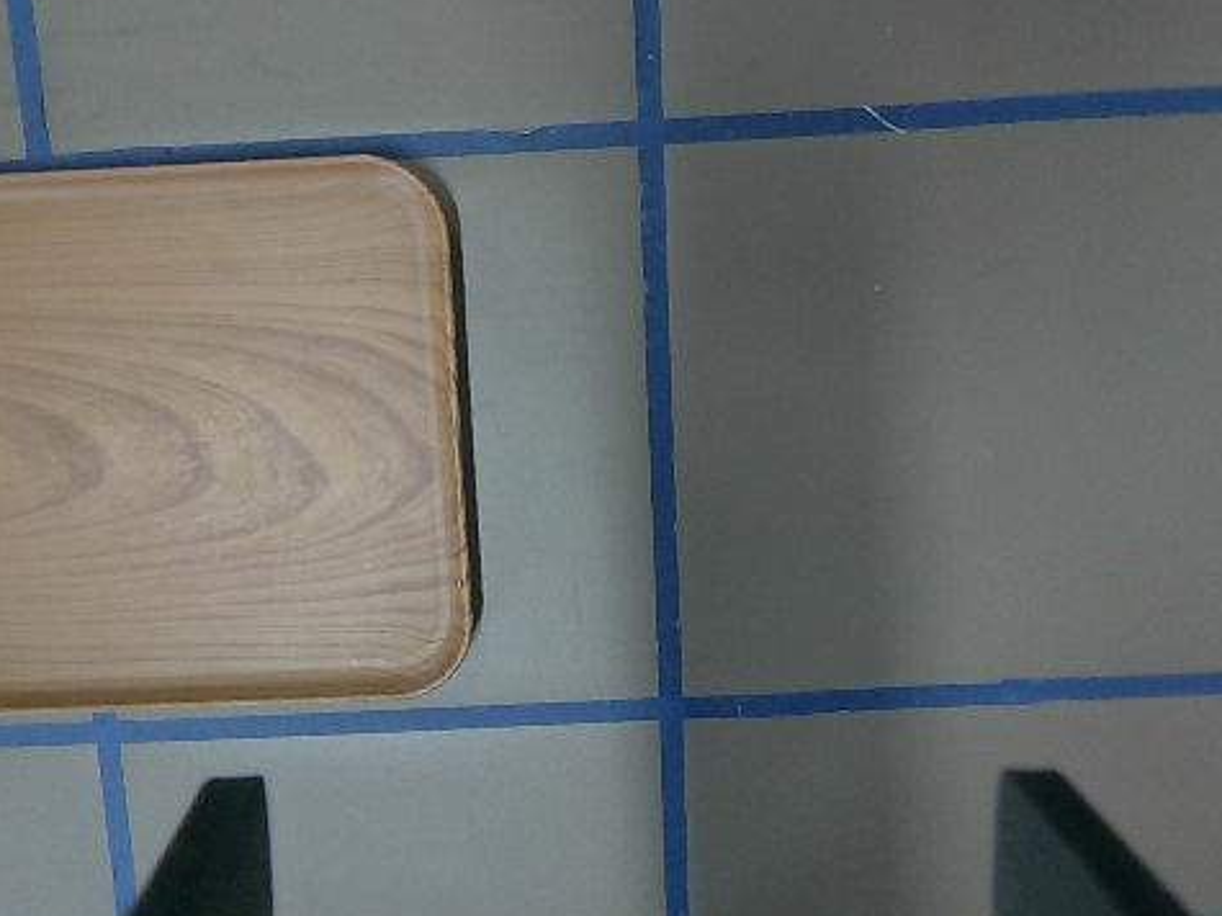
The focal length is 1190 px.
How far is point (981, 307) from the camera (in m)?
0.48
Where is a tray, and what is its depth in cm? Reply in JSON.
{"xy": [104, 436], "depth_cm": 49.2}
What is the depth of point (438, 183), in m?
0.47
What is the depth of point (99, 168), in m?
0.48
